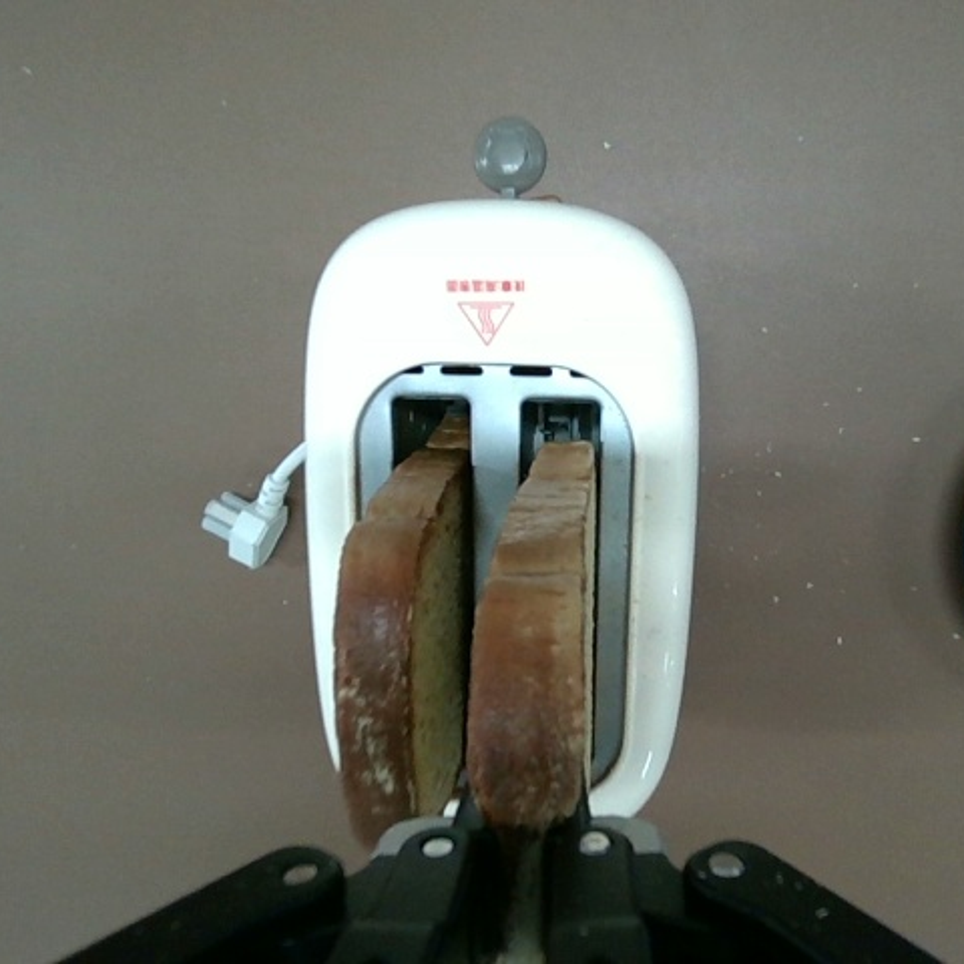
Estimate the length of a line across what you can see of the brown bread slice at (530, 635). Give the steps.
Physical size ≈ 2.1 cm
Opposite edges: (472, 634), (591, 637)
Size in pixels = √((591 − 472)² + (637 − 634)²) = 119 px
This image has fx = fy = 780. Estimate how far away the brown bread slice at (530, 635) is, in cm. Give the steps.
Depth = focal length × physical size ÷ size in pixels = 780 × 2.1 ÷ 119 = 13.8 cm
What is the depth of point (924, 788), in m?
0.438
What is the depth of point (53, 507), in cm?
42.7
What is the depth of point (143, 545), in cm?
42.9
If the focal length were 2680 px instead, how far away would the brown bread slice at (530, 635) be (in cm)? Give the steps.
Depth = focal length × physical size ÷ size in pixels = 2680 × 2.1 ÷ 119 = 47.3 cm
